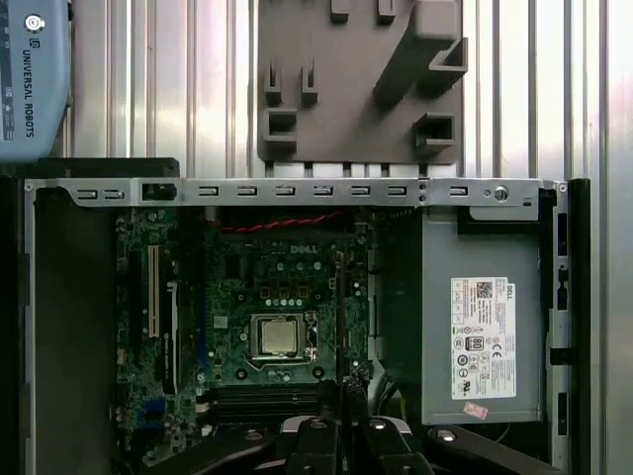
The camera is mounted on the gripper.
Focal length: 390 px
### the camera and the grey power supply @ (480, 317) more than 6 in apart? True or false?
True.

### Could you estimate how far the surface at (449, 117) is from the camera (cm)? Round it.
36 cm.

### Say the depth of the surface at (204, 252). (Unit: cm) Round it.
Close to 38 cm.

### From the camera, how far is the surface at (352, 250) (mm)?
It's about 388 mm away.

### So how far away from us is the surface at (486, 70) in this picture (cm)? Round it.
About 41 cm from the camera.

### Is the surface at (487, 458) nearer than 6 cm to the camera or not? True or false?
False.

